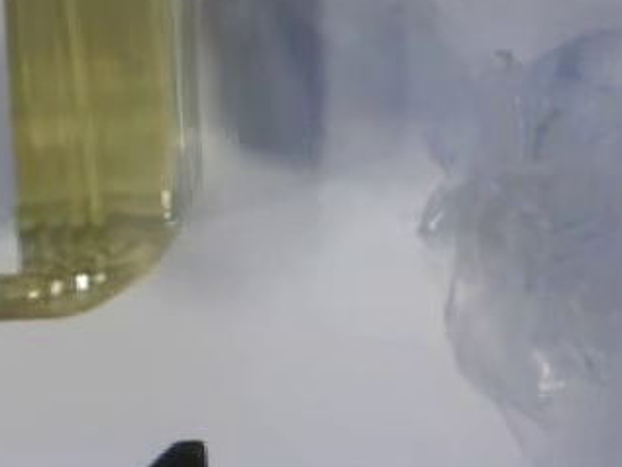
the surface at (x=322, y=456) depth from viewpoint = 0.23 metres
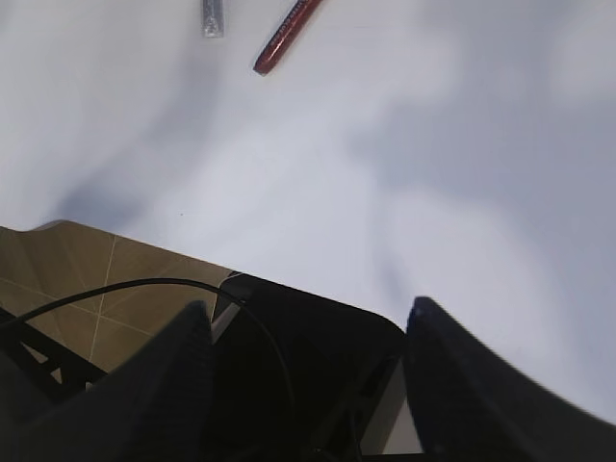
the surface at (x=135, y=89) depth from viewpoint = 0.43 metres
